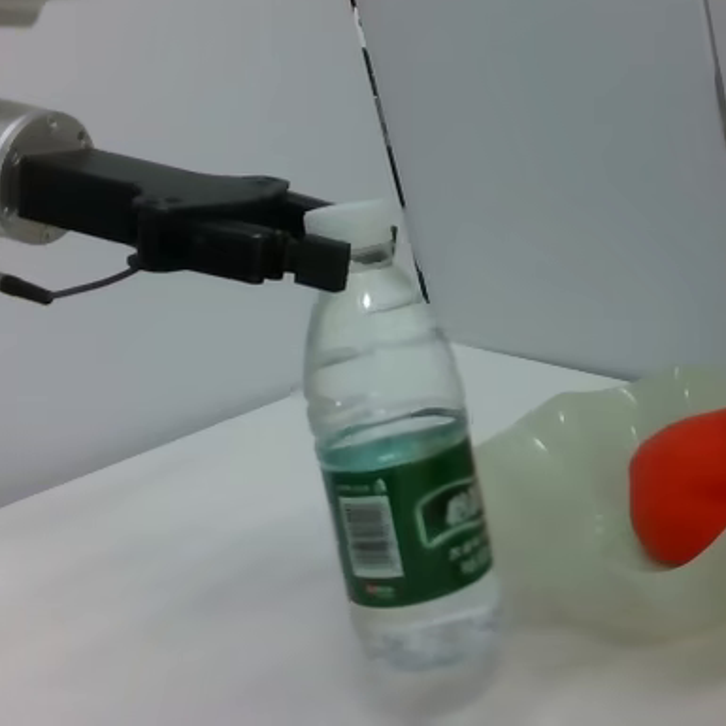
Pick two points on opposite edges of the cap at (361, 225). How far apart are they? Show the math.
Actual size ≈ 3.6 cm
Edge pixels: (309, 231), (397, 221)
Apparent size = sqrt((397 - 309)^2 + (231 - 221)^2) = 89 px
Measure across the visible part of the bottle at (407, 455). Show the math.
Actual size ≈ 6.0 cm
Edge pixels: (322, 471), (469, 444)
Apparent size = sqrt((469 - 322)^2 + (471 - 444)^2) = 149 px
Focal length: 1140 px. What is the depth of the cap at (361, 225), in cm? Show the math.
Distance = focal length * actual size / apparent size = 1140 * 3.6 / 89 = 46.1 cm
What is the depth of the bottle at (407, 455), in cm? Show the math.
Distance = focal length * actual size / apparent size = 1140 * 6.0 / 149 = 45.9 cm
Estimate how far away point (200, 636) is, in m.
0.581
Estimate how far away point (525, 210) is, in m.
0.861
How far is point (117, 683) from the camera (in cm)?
55.3
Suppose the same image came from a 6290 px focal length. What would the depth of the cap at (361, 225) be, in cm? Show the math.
Distance = focal length * actual size / apparent size = 6290 * 3.6 / 89 = 254.4 cm
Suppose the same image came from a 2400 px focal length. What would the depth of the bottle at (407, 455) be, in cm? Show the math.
Distance = focal length * actual size / apparent size = 2400 * 6.0 / 149 = 96.6 cm
